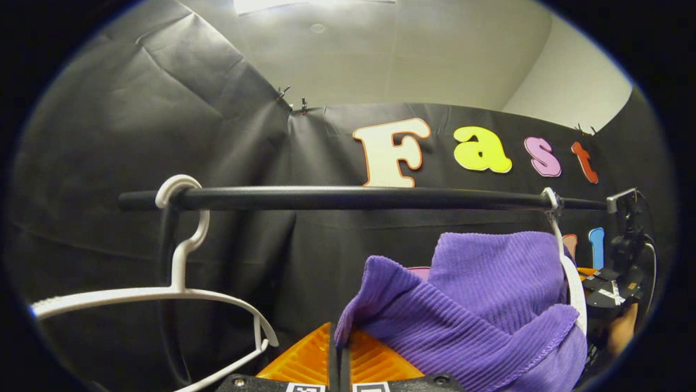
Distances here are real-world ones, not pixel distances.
Between the point at [494, 144] and the point at [425, 240], the distance is 50.3 centimetres.
The actual distance between the point at [274, 264] and the point at [177, 208] is close to 53.8 centimetres.
Of the point at [439, 126] and the point at [425, 240], the one farther from the camera is the point at [439, 126].
Straight-line distance, the point at [267, 254] to the point at [439, 126]: 77.7 centimetres.
The estimated depth of the point at [274, 264] from the camera is 59.8 centimetres.
The point at [177, 208] and the point at [220, 227] differ in depth, and the closer of them is the point at [177, 208].
The camera is separated from the point at [267, 254] by 57.4 centimetres.
The point at [494, 144] sits 70.0 centimetres from the camera.
